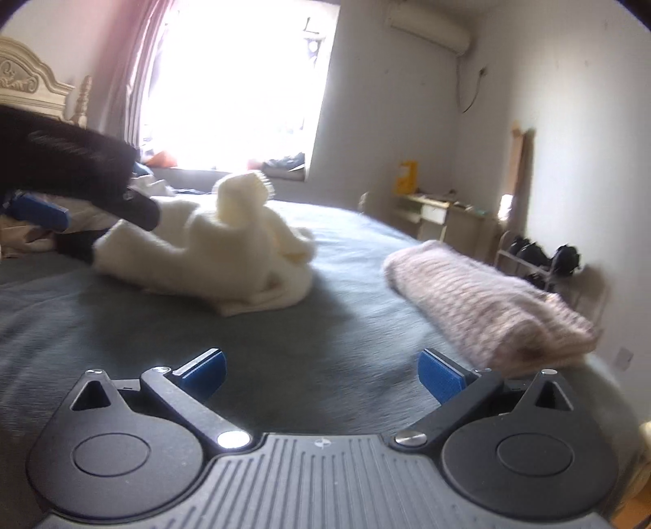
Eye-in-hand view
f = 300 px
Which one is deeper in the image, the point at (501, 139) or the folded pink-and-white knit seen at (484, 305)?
point at (501, 139)
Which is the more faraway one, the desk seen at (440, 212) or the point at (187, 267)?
desk seen at (440, 212)
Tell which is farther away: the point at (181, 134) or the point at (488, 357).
point at (181, 134)
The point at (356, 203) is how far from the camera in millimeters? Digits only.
2282
